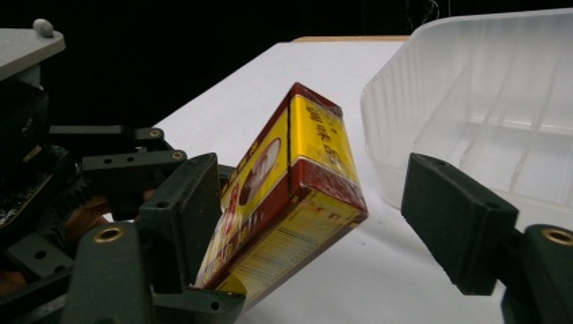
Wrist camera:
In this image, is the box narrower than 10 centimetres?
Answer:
yep
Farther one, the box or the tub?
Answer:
the tub
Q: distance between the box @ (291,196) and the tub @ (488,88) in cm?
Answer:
about 24.5 centimetres
